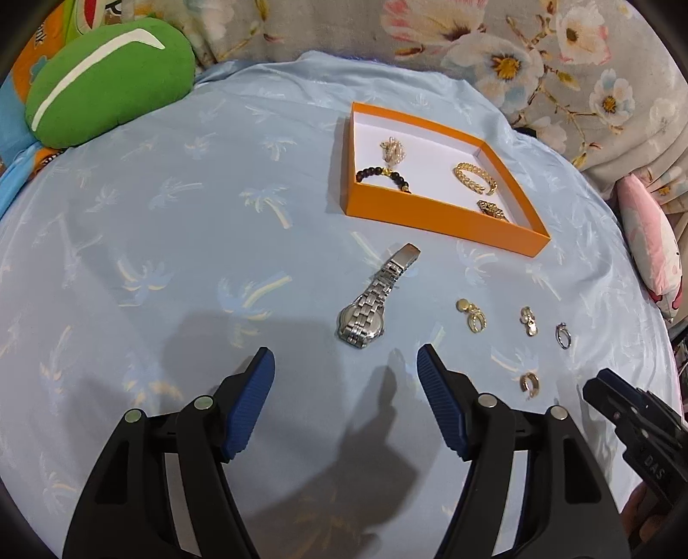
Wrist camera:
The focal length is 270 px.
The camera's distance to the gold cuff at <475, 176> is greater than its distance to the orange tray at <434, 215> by 101 millimeters.
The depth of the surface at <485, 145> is 315 millimeters.
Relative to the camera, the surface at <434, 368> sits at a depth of 96 millimeters.
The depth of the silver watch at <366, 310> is 146 millimeters.
